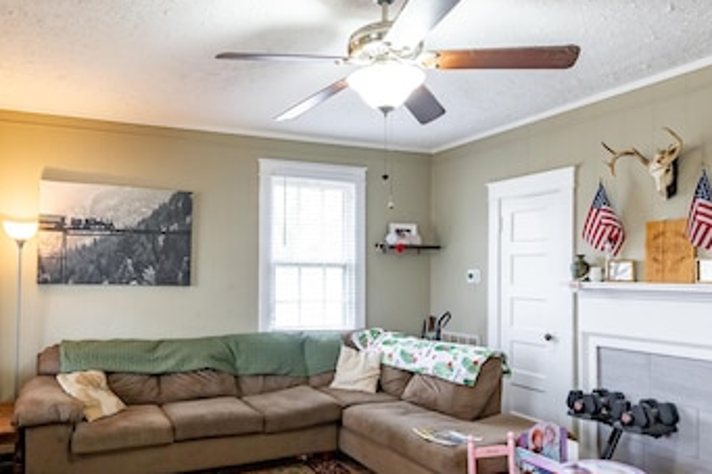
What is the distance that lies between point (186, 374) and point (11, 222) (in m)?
1.71

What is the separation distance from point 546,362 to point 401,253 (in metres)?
1.67

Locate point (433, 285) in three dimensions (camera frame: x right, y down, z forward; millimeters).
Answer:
(711, 493, 5668)

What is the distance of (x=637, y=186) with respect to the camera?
13.2 ft

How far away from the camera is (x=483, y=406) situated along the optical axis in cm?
393

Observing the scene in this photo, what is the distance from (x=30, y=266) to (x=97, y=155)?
101 centimetres

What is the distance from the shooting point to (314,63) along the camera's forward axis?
333 cm

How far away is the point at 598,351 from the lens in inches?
161

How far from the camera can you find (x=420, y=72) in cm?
239

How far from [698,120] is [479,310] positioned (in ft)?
7.00

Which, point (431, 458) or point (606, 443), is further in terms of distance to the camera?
point (606, 443)

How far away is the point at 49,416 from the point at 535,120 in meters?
4.12

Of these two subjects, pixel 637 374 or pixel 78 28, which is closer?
pixel 78 28

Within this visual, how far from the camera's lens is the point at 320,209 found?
16.9 ft

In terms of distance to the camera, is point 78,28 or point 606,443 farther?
point 606,443

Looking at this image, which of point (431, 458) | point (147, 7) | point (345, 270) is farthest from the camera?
point (345, 270)

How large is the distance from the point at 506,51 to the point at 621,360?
2.50 m

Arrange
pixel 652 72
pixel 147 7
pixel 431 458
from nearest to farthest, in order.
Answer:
pixel 147 7 < pixel 431 458 < pixel 652 72

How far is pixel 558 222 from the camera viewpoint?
448cm

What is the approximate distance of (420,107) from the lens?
290 cm

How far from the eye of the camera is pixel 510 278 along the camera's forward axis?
482cm

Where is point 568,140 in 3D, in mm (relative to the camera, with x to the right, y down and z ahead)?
(1512, -687, 4460)

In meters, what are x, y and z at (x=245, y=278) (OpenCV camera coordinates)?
(-0.99, 0.37, 4.74)
